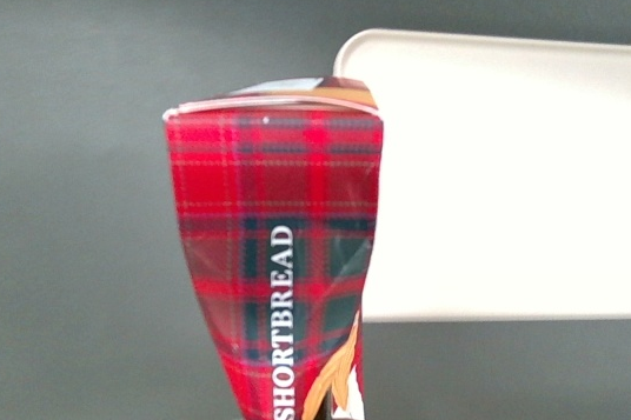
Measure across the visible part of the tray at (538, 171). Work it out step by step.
Real size ≈ 27.1 cm
Edge pixels: (517, 39), (517, 319)
Size in pixels = 319 − 39 = 280 px
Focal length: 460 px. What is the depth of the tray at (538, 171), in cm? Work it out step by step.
Depth = focal length × real size / size in pixels = 460 × 27.1 / 280 = 44.5 cm
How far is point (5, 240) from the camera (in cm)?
40.4
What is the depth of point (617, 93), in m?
0.426
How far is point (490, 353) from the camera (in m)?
0.483
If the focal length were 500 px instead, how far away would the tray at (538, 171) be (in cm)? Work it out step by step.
Depth = focal length × real size / size in pixels = 500 × 27.1 / 280 = 48.4 cm
